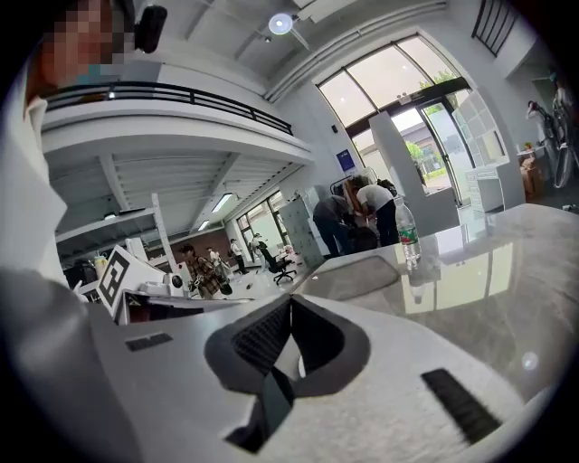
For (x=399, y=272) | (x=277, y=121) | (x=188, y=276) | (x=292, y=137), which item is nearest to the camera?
(x=399, y=272)

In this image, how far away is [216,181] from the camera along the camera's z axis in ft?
8.688

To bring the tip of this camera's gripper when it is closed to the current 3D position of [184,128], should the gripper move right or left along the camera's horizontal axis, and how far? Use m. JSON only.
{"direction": "left", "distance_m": 1.200}

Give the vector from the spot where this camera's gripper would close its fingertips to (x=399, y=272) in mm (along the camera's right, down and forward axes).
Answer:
(366, 102, 261)

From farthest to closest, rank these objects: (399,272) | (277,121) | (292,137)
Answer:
1. (277,121)
2. (292,137)
3. (399,272)

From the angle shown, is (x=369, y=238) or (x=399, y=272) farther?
(x=369, y=238)

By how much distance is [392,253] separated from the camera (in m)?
0.509

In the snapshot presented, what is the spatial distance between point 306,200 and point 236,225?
3.182 m

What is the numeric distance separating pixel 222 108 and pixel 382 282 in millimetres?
3221

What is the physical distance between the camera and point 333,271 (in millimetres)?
613

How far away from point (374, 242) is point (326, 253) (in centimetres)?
139.0

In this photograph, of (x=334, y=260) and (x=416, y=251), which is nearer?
(x=416, y=251)

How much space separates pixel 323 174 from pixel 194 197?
10.832ft

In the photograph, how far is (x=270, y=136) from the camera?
223.3 cm

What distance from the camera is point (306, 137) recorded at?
3.221 meters

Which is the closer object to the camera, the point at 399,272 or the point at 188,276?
the point at 399,272

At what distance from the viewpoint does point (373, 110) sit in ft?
7.657

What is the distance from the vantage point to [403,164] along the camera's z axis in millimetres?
1224

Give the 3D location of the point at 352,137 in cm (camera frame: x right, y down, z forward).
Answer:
(150.9, -216.7, 283.6)

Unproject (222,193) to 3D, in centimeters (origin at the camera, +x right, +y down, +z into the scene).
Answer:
(-192.2, -89.4, 350.8)

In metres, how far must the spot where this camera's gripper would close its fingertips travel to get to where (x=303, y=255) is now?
3.609

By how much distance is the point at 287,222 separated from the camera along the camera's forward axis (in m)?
3.735

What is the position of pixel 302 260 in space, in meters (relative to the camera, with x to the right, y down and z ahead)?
(0.319, 0.956, 3.632)

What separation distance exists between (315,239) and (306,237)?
0.266 m

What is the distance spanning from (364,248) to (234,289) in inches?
145.81

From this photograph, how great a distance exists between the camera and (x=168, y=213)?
10.081ft

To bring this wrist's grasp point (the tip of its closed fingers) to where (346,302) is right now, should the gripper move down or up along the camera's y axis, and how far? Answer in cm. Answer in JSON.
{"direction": "down", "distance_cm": 18.1}
